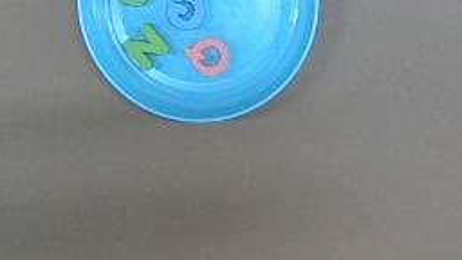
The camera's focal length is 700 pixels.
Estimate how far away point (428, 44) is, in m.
0.60
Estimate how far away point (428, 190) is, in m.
0.61
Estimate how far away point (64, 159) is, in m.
0.62
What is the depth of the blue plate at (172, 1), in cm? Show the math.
Actual span ≈ 20.1 cm
Edges: (78, 1), (320, 1)
Apparent span = 320 - 78 = 242 px
Depth = focal length · actual span / apparent span = 700 · 20.1 / 242 = 58.1 cm
